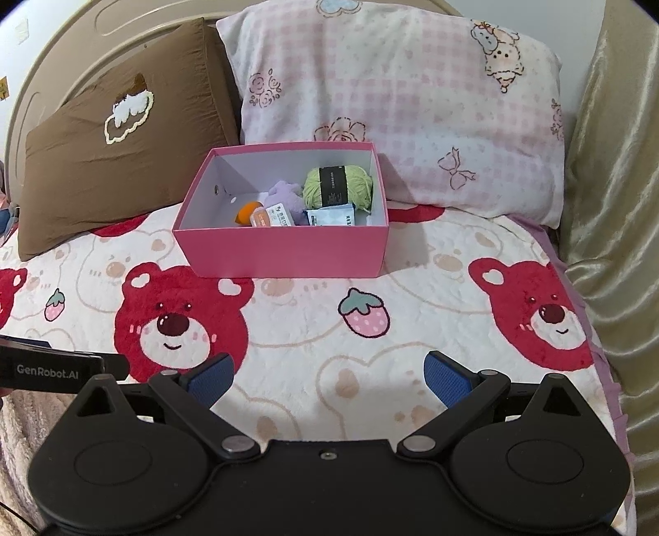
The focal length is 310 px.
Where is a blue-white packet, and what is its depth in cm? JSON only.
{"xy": [332, 216], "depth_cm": 46.5}
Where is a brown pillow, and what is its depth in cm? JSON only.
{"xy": [120, 161], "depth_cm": 45.5}
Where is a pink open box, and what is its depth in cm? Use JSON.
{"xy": [283, 251], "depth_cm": 39.0}
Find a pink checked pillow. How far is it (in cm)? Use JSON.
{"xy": [403, 107], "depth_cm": 43.9}
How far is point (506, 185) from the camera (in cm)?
46.1
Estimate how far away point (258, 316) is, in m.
0.403
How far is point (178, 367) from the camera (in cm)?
35.4
